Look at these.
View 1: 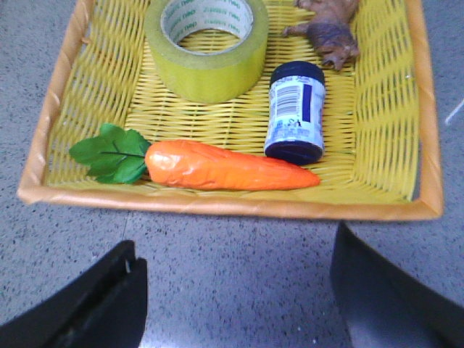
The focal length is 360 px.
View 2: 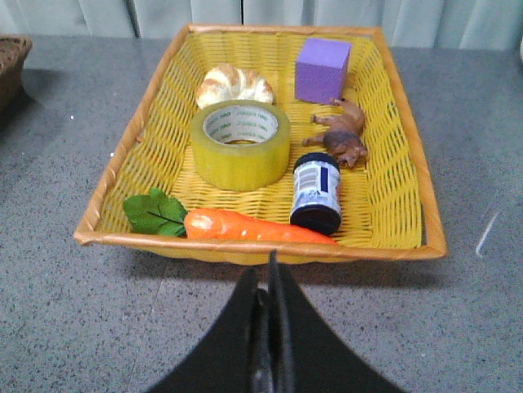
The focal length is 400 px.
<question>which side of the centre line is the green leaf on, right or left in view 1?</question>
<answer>Left.</answer>
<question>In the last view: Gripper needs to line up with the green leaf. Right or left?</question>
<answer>Left.</answer>
